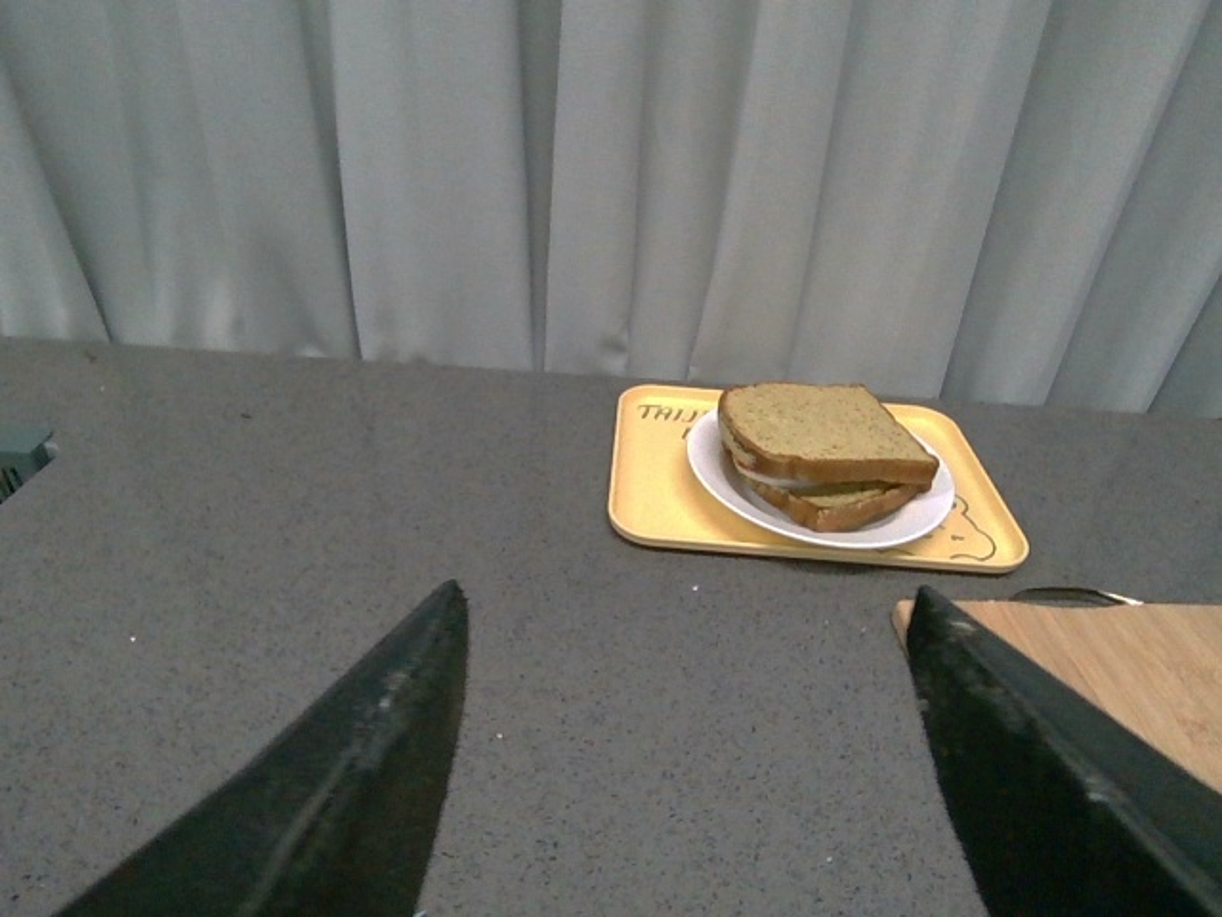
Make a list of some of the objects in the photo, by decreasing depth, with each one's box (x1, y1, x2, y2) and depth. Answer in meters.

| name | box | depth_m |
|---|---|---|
| gray curtain | [0, 0, 1222, 416] | 0.673 |
| white plate | [687, 409, 955, 550] | 0.598 |
| yellow tray | [607, 384, 1029, 573] | 0.592 |
| sandwich | [718, 382, 939, 531] | 0.531 |
| wooden cutting board | [957, 602, 1222, 793] | 0.454 |

